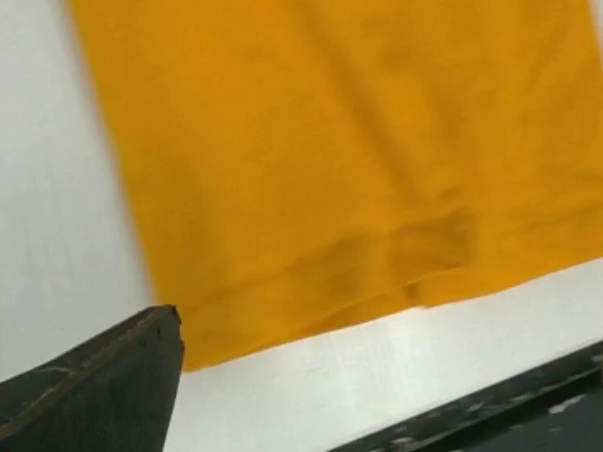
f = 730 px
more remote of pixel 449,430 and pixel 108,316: Pixel 449,430.
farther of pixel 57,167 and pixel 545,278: Pixel 545,278.
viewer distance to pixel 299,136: 26 centimeters.
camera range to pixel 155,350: 14 centimeters.
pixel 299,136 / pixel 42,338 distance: 11 centimeters.
